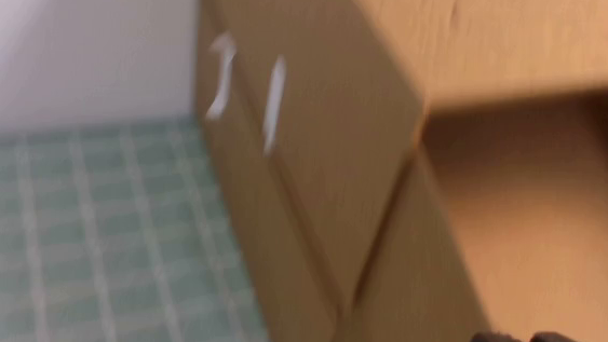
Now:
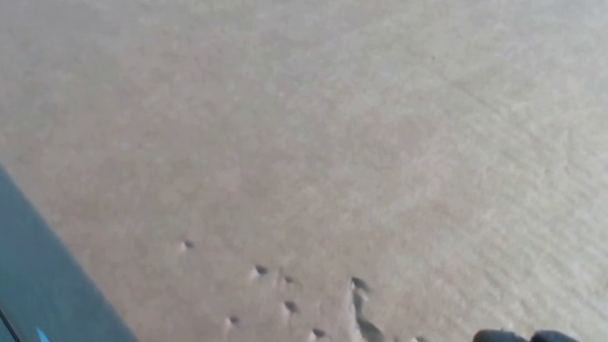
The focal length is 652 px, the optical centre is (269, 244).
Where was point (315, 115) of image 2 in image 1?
out of view
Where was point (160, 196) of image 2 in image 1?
out of view
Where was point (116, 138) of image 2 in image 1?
out of view
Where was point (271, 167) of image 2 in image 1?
out of view
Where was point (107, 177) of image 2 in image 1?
out of view
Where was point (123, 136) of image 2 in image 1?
out of view
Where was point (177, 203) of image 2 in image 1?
out of view
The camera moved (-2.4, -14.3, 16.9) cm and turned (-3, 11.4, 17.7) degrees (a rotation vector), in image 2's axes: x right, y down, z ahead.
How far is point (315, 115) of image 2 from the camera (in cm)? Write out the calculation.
Same point in image 1: out of view, so can't triangulate
Depth by eye: about 16.3 cm
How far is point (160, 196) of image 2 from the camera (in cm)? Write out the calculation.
Same point in image 1: out of view, so can't triangulate
Depth by eye: about 14.5 cm
